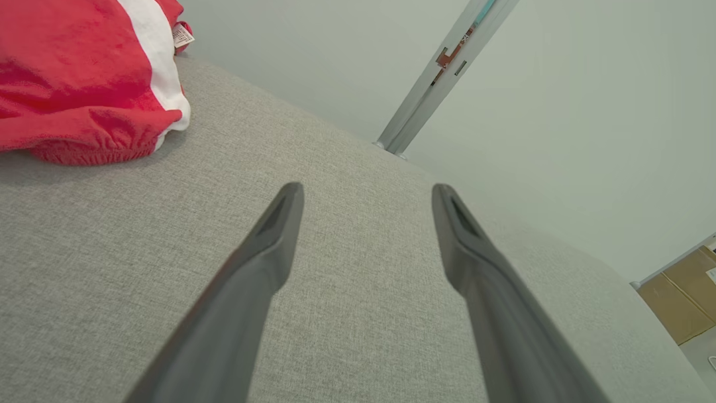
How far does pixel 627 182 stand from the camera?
0.840m

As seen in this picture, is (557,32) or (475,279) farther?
(557,32)

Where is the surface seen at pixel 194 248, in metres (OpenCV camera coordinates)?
(-0.108, 0.031, 0.218)

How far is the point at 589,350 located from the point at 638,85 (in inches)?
25.35

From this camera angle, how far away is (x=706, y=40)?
613 mm

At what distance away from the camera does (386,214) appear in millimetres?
347

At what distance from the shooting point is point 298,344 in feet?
0.694

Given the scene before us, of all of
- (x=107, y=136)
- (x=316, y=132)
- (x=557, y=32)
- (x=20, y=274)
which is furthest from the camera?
(x=557, y=32)

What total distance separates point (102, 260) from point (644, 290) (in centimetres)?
147.4

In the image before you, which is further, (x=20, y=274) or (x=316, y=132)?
(x=316, y=132)

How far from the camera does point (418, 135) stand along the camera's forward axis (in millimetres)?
782

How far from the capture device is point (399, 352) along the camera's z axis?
242 mm

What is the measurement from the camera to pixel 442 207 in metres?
0.094

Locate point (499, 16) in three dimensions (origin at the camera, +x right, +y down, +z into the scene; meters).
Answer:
(0.284, -0.370, 0.612)

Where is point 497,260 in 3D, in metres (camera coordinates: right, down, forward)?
(0.032, 0.014, 0.076)

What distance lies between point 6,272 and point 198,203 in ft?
0.355

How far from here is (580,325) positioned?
39.6cm

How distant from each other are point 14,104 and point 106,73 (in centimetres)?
5.6

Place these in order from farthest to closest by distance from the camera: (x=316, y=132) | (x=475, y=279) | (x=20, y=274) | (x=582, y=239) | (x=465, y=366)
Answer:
1. (x=582, y=239)
2. (x=316, y=132)
3. (x=465, y=366)
4. (x=20, y=274)
5. (x=475, y=279)

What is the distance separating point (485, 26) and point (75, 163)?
0.694 metres

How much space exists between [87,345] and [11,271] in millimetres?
57

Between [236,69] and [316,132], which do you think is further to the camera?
[236,69]

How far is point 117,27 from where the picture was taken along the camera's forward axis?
22.4cm
